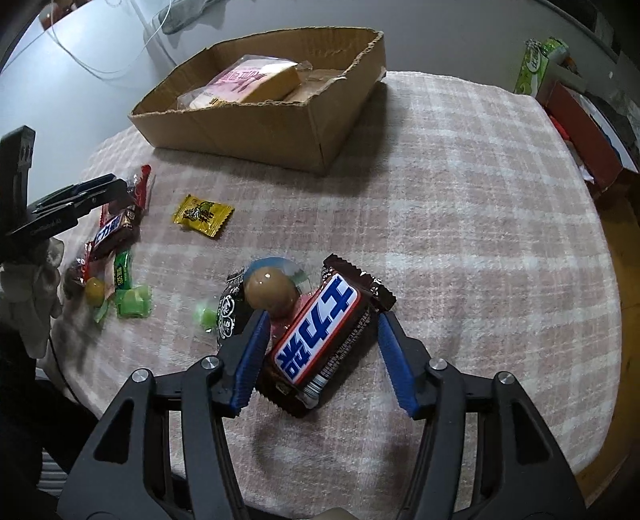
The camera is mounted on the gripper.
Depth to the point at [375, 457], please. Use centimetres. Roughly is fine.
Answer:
9 cm.
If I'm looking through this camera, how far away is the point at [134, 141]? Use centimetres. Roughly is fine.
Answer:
28 cm.
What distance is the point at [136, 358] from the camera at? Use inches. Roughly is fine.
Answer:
5 in.
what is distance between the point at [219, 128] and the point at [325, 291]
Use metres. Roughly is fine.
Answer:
0.14 m.
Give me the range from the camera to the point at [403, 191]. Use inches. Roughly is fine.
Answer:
6 in.
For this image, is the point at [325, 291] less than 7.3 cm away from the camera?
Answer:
No.
